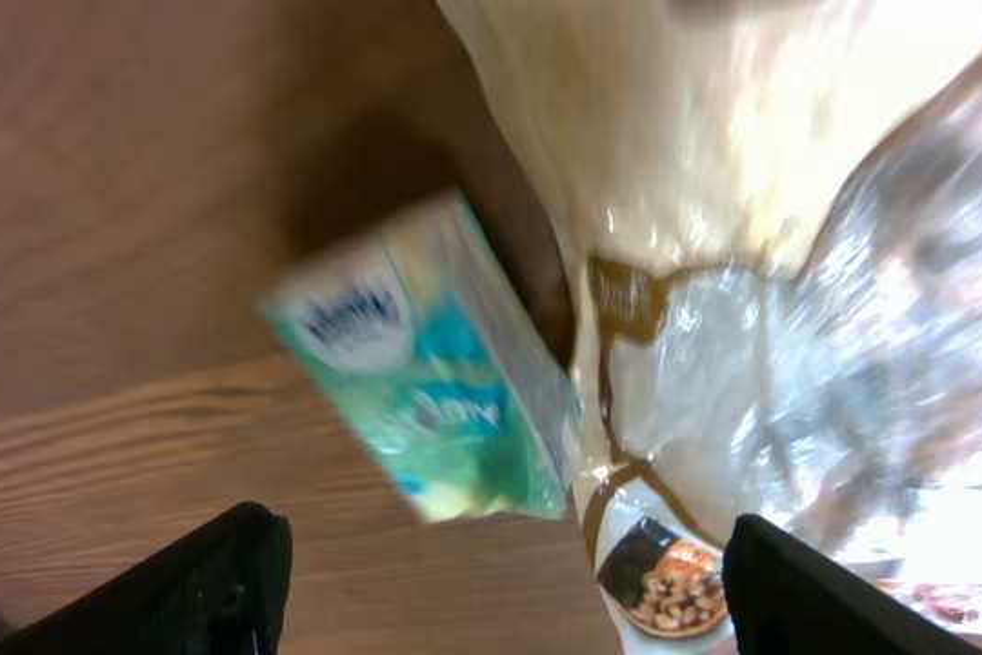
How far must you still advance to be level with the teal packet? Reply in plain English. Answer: I'd say 4.3 centimeters.
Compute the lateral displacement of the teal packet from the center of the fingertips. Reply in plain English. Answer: Maybe 2.1 centimeters left.
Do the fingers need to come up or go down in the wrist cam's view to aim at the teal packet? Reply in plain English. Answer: That's a move up.
